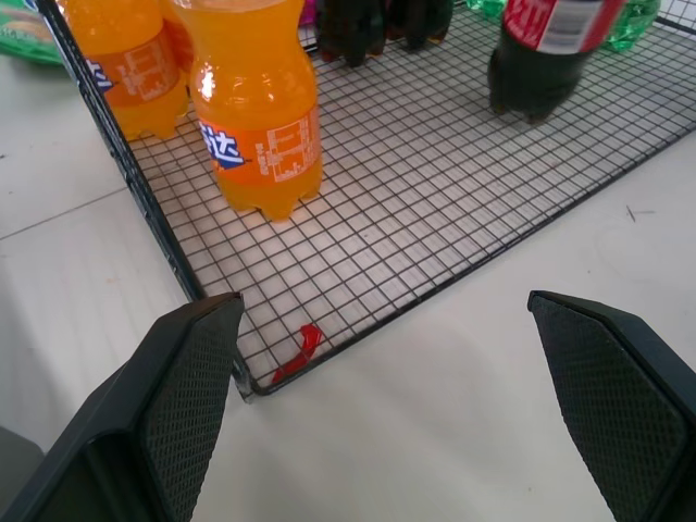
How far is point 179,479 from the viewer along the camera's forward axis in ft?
0.22

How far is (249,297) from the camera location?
225 mm

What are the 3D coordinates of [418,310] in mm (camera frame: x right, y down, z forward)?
(35, 24, 216)

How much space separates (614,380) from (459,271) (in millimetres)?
159

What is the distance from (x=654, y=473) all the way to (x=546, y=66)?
0.27 metres

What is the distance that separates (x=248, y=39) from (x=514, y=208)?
0.17 meters

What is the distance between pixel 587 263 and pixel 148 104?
0.29 meters

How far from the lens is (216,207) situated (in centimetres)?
26.6

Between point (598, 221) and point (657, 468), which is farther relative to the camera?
point (598, 221)

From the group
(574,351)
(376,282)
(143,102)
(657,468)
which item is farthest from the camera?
(143,102)

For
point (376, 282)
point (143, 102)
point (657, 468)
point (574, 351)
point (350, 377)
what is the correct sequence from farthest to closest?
point (143, 102) > point (376, 282) > point (350, 377) > point (574, 351) > point (657, 468)

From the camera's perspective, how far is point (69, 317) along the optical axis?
0.22m

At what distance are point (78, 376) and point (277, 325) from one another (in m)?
0.09

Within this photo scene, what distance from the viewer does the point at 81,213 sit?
0.26 metres

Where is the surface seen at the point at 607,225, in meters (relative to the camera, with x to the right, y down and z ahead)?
(0.151, -0.021, 0.248)

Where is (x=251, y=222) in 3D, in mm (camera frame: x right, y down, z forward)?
(-57, -24, 258)

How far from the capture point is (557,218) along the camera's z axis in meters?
0.25

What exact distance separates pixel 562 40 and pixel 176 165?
0.25 metres

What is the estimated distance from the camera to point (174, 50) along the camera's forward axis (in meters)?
0.28

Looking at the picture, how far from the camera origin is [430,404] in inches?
7.31

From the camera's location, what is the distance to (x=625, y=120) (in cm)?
31.2

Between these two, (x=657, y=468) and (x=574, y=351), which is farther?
(x=574, y=351)

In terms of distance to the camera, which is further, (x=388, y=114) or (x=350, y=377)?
(x=388, y=114)
